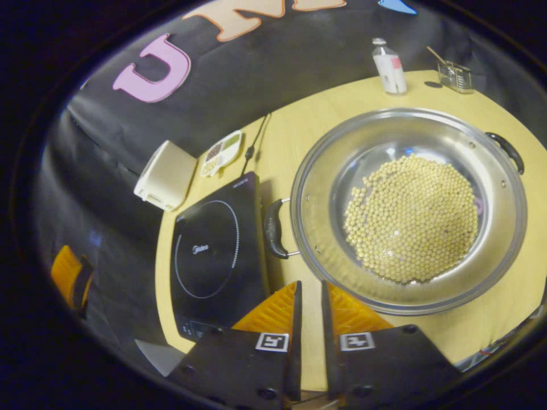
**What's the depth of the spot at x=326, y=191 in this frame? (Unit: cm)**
24.3 cm.

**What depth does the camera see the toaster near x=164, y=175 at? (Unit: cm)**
51.2 cm.

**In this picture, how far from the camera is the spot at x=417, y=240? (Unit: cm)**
16.7 cm.

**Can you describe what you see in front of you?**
My gripper is over a pale table holding a big metal pan of small round beige pieces, a black cooktop, a cream-coloured appliance and a few small items, with a dark cloth behind.

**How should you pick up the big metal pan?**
By its side handles, keeping it level

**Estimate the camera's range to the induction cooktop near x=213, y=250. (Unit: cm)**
29.3 cm.

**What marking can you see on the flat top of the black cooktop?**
It has a large, light-coloured circle with a brand logo inside it.

